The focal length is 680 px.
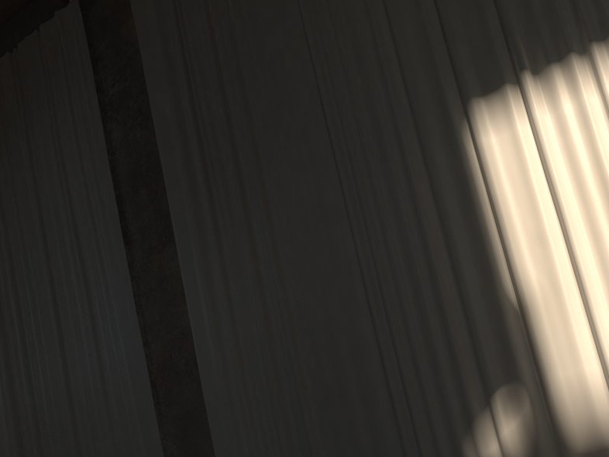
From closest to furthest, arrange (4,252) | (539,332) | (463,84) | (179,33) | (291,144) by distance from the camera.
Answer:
(539,332)
(463,84)
(291,144)
(179,33)
(4,252)

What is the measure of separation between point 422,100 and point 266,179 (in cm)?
212

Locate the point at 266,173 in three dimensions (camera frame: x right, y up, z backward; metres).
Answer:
(-0.46, 0.65, -8.48)

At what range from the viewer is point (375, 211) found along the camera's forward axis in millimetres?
7575

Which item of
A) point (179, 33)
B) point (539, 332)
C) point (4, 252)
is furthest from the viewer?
point (4, 252)

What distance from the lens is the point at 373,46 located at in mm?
7914

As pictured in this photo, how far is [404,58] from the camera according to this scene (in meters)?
7.61

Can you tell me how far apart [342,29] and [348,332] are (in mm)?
3432

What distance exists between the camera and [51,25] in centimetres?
1120

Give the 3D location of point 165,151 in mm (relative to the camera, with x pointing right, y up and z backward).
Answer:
(-1850, 1001, -9441)

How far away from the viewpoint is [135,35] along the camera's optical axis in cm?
1033

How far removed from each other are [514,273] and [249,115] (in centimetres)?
392

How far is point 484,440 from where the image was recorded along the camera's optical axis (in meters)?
6.42

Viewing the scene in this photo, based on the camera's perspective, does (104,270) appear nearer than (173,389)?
No

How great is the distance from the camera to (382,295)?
736 cm

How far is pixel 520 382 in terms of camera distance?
631 centimetres

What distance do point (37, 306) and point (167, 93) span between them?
3888 mm

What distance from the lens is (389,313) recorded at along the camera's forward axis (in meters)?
7.18

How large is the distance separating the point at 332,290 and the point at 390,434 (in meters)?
1.73

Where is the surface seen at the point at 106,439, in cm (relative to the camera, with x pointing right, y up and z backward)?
(-277, -293, -928)

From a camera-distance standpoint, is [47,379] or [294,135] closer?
[294,135]

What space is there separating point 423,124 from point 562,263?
6.83 ft

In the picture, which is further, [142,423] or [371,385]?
[142,423]
